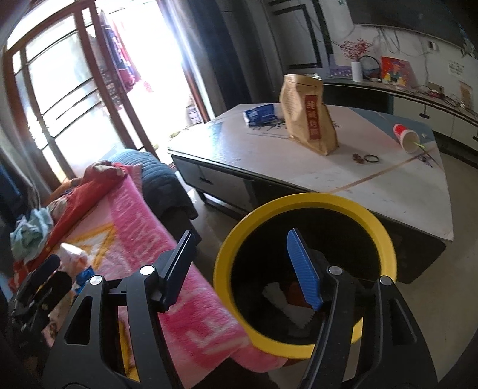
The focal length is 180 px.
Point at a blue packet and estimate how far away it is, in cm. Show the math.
Position in the image: (260, 115)
Endpoints: (244, 120), (275, 112)
Apparent size = sqrt((275 - 244)**2 + (120 - 112)**2) = 32 px
Physical size ~ 15.8 cm
Depth = focal length * physical size / apparent size = 180 * 15.8 / 32 = 88.9 cm
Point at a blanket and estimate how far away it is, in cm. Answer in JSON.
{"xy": [134, 215], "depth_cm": 34.5}
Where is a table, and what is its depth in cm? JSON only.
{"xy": [388, 185], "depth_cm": 36.7}
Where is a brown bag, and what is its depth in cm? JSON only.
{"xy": [308, 120], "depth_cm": 49.9}
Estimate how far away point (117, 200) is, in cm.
42.8
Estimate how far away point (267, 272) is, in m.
0.380
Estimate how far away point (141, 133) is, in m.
1.522
